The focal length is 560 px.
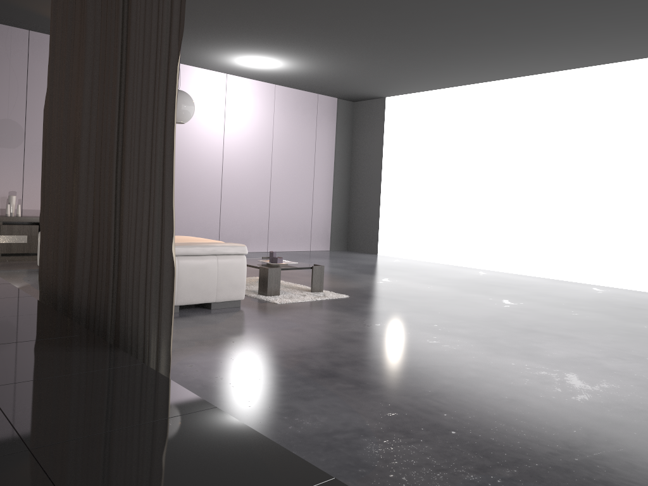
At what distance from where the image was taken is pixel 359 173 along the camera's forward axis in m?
11.1

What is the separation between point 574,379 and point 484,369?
1.59 ft

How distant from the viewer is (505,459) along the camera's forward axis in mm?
2068

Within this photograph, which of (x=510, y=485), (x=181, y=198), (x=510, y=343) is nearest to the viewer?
(x=510, y=485)

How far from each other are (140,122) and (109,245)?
676mm

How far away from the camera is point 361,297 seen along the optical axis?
18.3 feet

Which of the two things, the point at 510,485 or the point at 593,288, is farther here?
the point at 593,288

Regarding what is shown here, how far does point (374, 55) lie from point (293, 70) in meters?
1.63

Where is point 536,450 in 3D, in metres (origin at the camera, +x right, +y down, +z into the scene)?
(0.82, 0.91, 2.16)

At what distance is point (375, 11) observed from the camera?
601 centimetres

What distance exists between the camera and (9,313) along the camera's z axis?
2.72m

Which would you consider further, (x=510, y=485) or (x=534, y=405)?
(x=534, y=405)

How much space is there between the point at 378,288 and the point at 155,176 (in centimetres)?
425

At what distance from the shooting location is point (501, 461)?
6.72ft

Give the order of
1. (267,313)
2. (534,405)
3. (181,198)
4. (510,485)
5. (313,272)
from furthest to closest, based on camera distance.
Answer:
(181,198)
(313,272)
(267,313)
(534,405)
(510,485)

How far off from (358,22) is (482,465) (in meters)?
5.37

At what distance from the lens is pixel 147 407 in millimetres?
1607

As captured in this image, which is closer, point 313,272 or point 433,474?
point 433,474

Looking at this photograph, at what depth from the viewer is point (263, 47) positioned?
300 inches

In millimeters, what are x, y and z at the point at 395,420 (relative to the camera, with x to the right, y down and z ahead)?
(307, 877, 2394)

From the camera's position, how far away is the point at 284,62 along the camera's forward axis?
8384 mm

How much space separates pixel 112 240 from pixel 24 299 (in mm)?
842

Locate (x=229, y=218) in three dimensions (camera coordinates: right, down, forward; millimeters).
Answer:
(-1606, 57, 9513)
